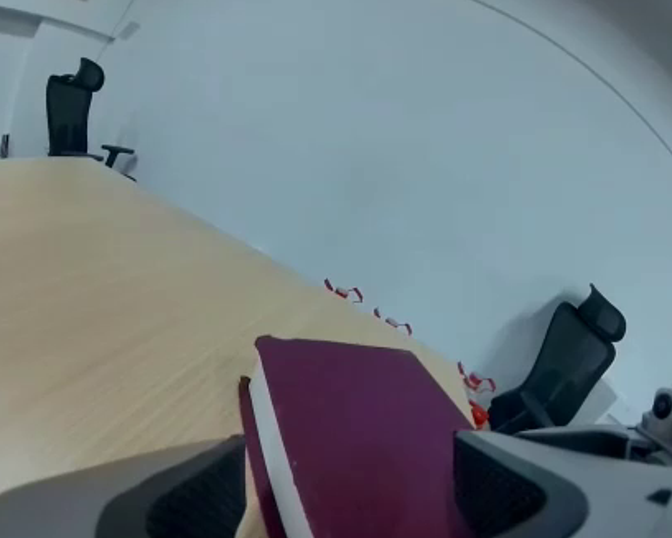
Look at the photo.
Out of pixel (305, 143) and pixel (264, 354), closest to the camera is pixel (264, 354).
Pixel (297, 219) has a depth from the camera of 1257 millimeters.
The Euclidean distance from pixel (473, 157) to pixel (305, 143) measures 772 millimeters.
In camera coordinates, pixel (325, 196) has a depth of 1197 millimeters.
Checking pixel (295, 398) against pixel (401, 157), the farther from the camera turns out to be pixel (401, 157).
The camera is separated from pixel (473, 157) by 984 millimeters.
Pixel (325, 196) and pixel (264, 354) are 1129 millimeters apart.
